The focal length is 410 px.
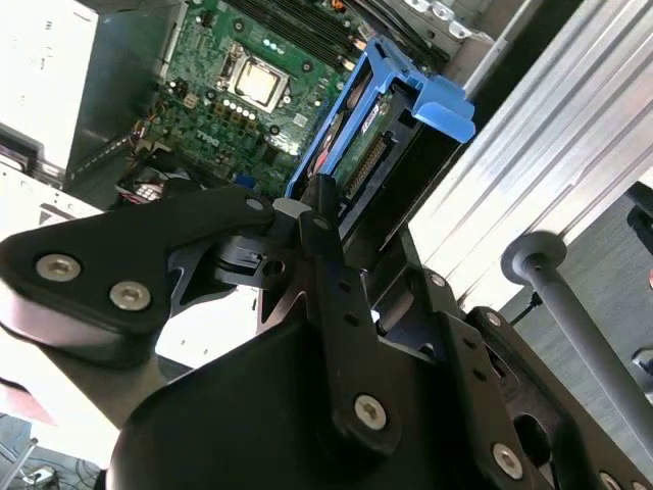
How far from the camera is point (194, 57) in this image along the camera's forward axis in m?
0.406

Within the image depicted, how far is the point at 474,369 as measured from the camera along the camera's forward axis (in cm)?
8.6

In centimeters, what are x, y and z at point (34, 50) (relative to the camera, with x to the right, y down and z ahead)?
(-20.1, -13.3, 27.6)

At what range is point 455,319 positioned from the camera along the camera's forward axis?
0.331ft

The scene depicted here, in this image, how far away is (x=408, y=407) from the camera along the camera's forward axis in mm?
76

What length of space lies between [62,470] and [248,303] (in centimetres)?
276.3

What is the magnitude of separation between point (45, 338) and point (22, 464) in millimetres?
3289

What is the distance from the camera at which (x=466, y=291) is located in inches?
22.24

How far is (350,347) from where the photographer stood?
0.249ft

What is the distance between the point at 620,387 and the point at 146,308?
1.722 feet

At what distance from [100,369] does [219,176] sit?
42.6 cm

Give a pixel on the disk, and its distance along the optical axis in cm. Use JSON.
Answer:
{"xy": [372, 157], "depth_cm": 13.3}

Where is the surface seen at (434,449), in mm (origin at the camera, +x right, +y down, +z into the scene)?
(19, 37, 71)

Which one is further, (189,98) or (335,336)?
(189,98)

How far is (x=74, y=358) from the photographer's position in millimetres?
65

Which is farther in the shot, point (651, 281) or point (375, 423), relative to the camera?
point (651, 281)

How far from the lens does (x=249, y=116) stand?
0.432 meters

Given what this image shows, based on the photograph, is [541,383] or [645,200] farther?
[645,200]
